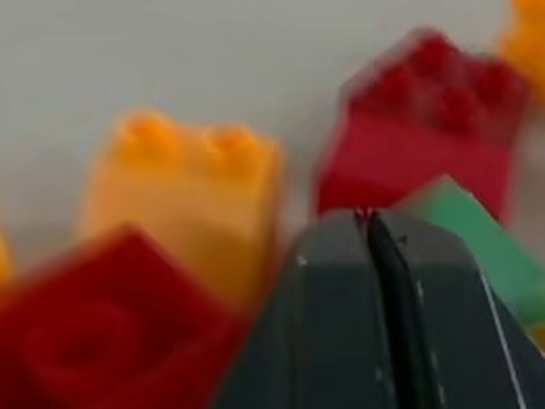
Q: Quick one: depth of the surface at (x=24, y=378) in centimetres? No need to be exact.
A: 10 cm
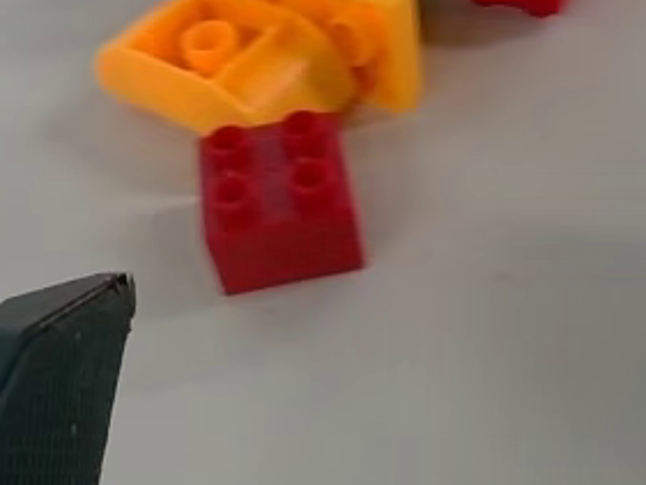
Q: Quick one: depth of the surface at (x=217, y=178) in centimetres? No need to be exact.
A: 17 cm
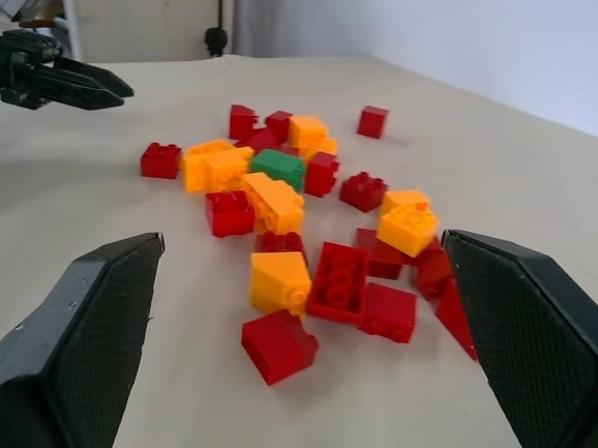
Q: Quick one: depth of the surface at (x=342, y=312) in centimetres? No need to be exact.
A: 22 cm
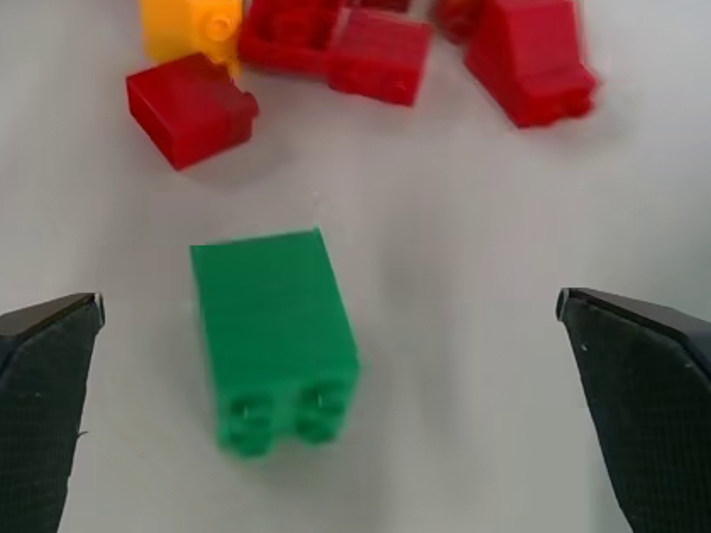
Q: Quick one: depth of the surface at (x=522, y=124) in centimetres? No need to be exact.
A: 24 cm
